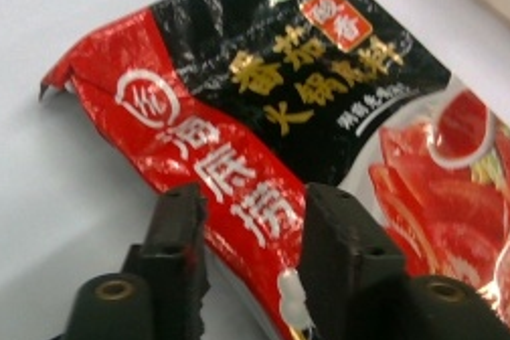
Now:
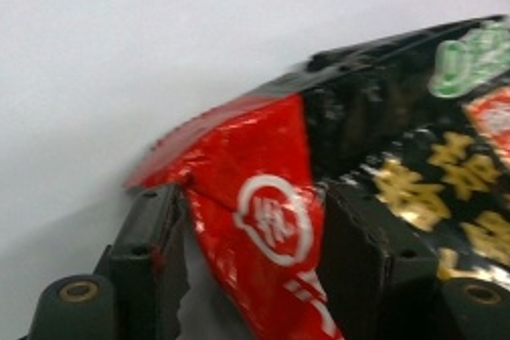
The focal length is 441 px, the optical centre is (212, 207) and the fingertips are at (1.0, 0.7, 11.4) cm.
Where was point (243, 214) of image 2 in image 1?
[121, 97]
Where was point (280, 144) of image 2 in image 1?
[143, 46]
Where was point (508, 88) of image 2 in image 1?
out of view
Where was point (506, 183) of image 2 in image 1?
[330, 54]
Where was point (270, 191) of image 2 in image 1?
[142, 81]
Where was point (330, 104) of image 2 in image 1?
[178, 13]
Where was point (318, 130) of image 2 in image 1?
[173, 33]
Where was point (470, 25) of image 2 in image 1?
out of view
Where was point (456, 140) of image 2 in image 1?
[292, 32]
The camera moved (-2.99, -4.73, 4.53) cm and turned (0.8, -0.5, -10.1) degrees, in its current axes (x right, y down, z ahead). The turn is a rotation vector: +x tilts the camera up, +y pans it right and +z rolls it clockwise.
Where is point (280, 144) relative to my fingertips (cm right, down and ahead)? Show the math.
Match in image 1: (143, 46)
Lens distortion: small
With the camera's turn undone = (143, 46) rotated by (-0.8, 0.5, 10.1) degrees = (176, 44)
Disparity in x = 176 − 280 = -104 px
Pixels from centre = 176 − 212 = -36 px
Depth = (focal length × move right − pixels from centre × move ahead) / disparity = (441 × (-2.99) − (-36) × 4.53) / (-104) = (-1318.59 − (-163.08)) / (-104) = -1155.51 / (-104) = 11.1 cm
Right of the camera = (x − centre x) × depth / focal length = (280 − 212) × 11.1 / 441 = 1.7 cm
Down from the camera = (y − centre y) × depth / focal length = (144 − 207) × 11.1 / 441 = -1.6 cm
From the fingertips = (right, down, depth) − fingertips = (1.7, -1.6, 11.1) − (1.0, 0.7, 11.4) = (0.7, -2.3, -0.3) cm
Between the fingers? no
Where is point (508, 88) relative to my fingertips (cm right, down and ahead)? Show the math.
Match in image 1: out of view, so can't triangulate
Depth ≈ 15.2 cm
Right of the camera = (x − centre x) × depth / focal length = (508 − 212) × 15.2 / 441 = 10.2 cm
Down from the camera = (y − centre y) × depth / focal length = (88 − 207) × 15.2 / 441 = -4.1 cm
From the fingertips = (right, down, depth) − fingertips = (10.2, -4.1, 15.2) − (1.0, 0.7, 11.4) = (9.2, -4.8, 3.8) cm
Between the fingers? no
